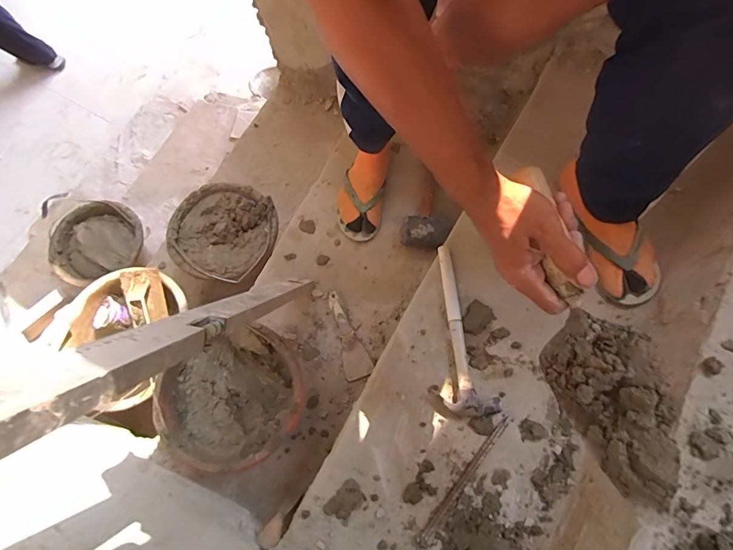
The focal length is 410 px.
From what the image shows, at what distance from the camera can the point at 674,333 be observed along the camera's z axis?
0.573 metres

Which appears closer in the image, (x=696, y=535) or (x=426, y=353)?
(x=696, y=535)

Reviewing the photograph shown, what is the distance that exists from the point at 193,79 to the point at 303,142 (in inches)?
41.67

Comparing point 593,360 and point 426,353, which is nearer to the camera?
point 593,360

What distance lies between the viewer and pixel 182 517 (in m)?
0.521

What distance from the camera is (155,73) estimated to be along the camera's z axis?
1.956m

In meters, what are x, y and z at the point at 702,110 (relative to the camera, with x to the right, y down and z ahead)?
(0.354, -0.173, 0.431)

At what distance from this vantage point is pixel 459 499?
0.575 m

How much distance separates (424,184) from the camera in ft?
3.129

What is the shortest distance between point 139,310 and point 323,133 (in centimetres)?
71.2

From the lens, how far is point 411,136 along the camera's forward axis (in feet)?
1.208

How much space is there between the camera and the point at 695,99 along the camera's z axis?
0.424 m

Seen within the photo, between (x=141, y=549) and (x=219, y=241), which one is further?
(x=219, y=241)

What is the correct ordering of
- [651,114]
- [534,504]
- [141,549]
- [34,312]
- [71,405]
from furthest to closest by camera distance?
[34,312], [534,504], [651,114], [141,549], [71,405]

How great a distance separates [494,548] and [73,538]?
0.486m

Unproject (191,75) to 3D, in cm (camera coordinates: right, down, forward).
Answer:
(-81.7, -93.0, 190.9)

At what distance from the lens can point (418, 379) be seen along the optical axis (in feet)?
2.129

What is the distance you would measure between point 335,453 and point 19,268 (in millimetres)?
1466

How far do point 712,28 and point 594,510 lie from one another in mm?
528

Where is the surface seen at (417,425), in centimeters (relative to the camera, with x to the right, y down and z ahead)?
(7.7, 22.8, 62.0)

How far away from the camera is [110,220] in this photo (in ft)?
3.834

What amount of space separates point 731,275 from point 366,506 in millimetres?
581

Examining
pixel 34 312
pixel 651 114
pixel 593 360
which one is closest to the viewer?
pixel 593 360
